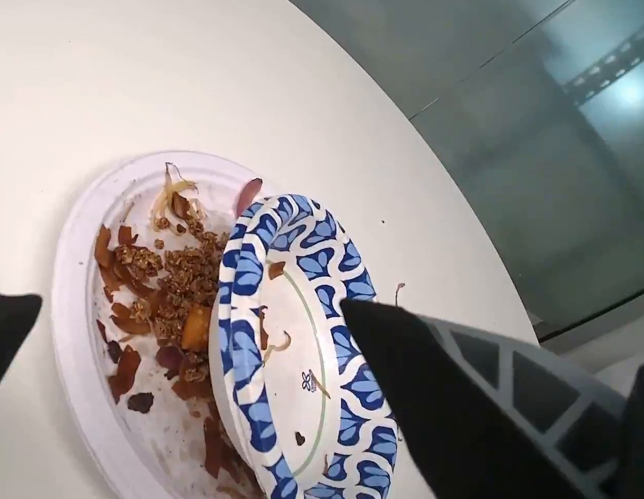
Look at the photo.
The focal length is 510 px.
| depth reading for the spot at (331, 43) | 0.787 m. |
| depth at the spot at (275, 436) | 0.209 m. |
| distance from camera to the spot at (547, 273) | 1.710 m. |
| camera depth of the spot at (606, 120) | 1.183 m. |
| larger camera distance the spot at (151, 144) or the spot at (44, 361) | The spot at (151, 144). |
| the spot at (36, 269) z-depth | 0.229 m. |
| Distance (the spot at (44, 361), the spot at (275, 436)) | 0.109 m. |
